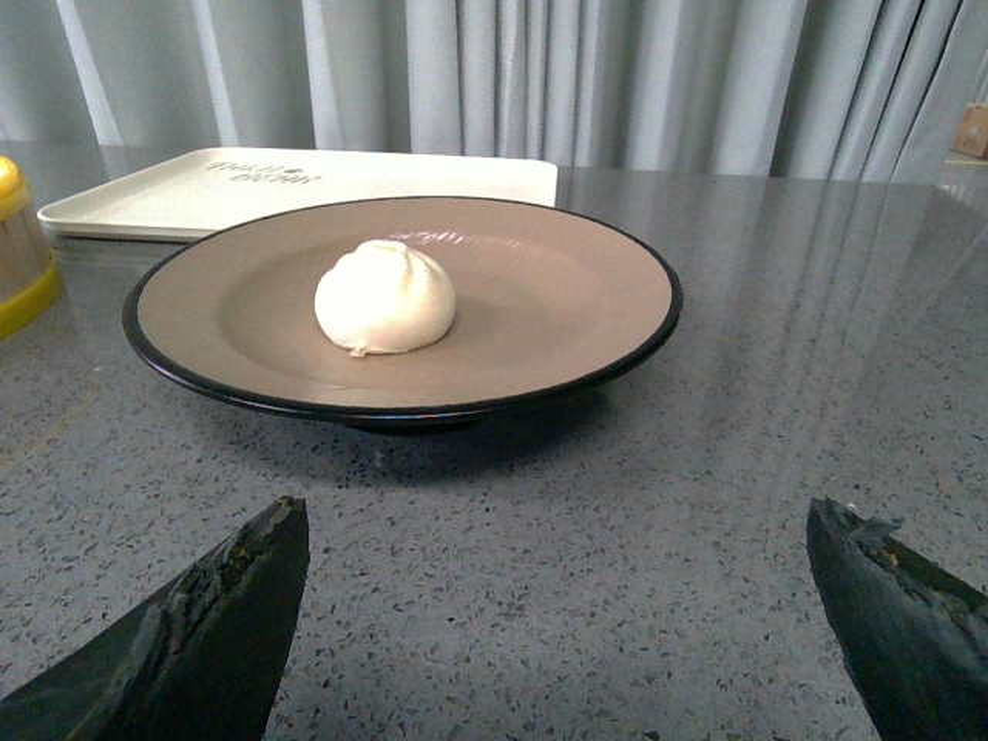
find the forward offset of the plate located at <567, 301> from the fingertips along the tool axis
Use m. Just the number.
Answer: 0.185
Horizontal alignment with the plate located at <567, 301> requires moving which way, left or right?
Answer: right
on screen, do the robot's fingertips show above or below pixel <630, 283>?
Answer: below
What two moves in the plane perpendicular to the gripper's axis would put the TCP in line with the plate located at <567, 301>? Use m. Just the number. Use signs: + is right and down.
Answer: 0.024, 0.041
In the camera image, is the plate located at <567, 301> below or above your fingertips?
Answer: above
